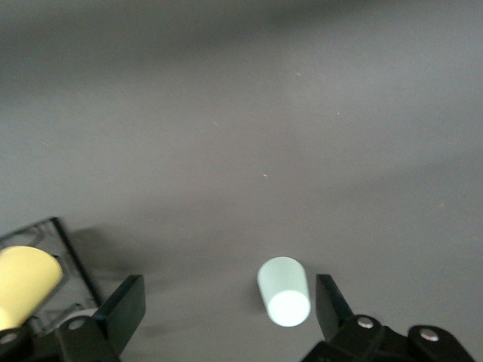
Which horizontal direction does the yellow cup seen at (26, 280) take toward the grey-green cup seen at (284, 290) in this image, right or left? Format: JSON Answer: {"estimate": "right"}
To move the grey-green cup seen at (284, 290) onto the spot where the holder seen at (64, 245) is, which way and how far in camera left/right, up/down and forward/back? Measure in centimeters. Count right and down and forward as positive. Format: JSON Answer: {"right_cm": -32.9, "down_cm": -4.9, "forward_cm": 5.3}
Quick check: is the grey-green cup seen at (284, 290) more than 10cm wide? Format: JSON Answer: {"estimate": false}
